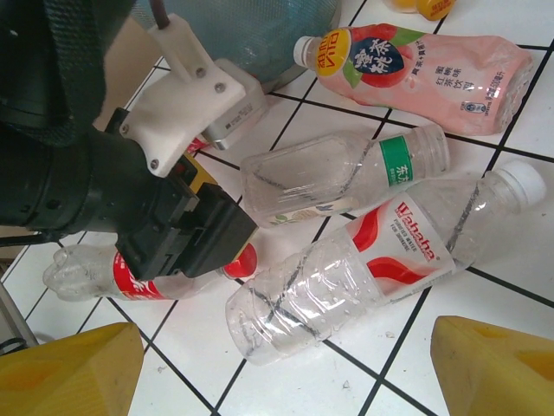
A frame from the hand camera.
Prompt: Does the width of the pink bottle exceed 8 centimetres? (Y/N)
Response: N.

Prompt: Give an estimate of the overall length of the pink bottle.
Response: 20 centimetres.

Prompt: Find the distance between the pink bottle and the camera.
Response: 24 centimetres.

